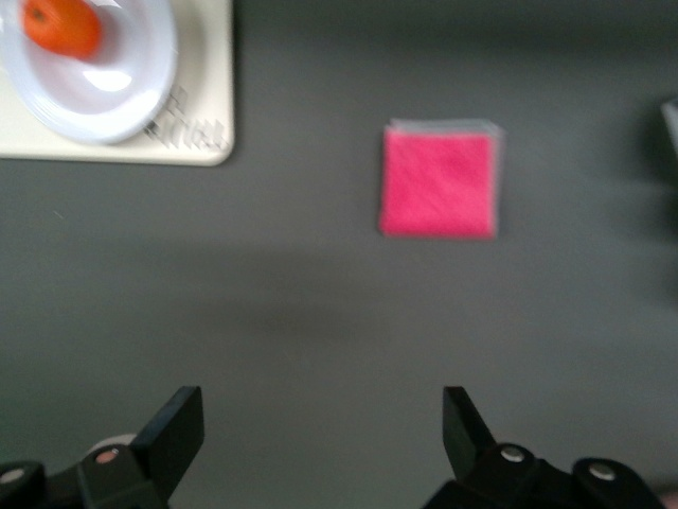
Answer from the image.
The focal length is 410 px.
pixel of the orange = <65, 27>
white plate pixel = <117, 84>
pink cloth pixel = <440, 180>
